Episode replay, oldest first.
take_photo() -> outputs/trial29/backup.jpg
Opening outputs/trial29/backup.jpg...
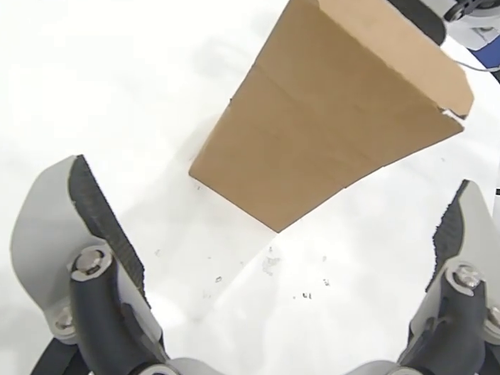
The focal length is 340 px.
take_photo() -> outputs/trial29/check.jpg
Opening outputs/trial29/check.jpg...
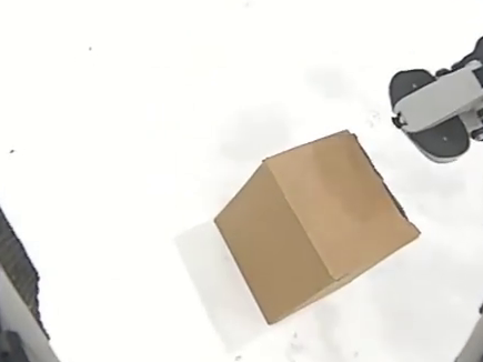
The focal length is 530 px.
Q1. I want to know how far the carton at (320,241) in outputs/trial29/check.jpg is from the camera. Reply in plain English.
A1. Looking through the camera, the carton at (320,241) in outputs/trial29/check.jpg is about 300 mm away.

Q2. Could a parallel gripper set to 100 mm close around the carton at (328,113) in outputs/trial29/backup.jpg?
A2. yes

